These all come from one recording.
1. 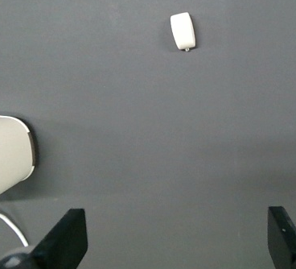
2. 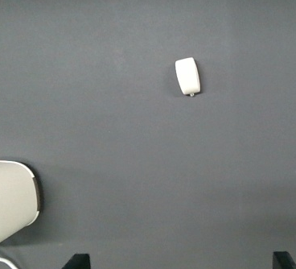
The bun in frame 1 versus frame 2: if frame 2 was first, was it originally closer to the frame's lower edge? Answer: yes
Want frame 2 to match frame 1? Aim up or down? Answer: down
